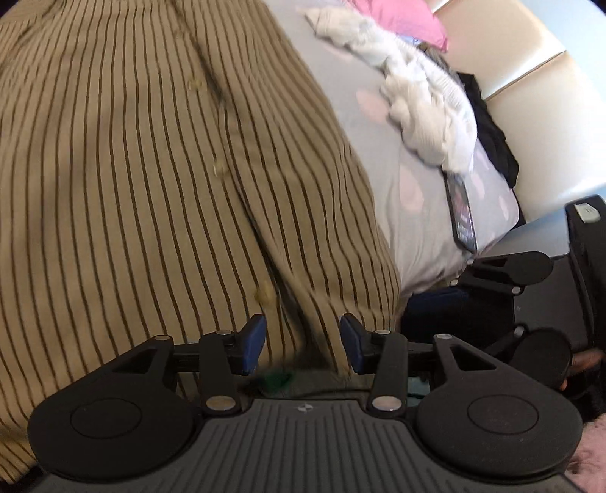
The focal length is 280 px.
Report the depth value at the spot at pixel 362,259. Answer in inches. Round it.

The depth is 10 inches.

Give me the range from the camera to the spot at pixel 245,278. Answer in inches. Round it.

Roughly 8 inches.

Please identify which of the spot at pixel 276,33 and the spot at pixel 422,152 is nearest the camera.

The spot at pixel 276,33 is in front.

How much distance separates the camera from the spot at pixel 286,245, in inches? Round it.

It's about 9 inches away.

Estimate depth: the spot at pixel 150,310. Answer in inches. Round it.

It's about 6 inches away.

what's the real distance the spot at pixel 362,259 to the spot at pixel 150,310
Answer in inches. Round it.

I'd say 7 inches.

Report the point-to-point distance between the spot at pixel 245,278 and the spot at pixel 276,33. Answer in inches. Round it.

About 13 inches apart.

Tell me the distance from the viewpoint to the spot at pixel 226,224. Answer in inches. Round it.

The spot at pixel 226,224 sits about 8 inches away.

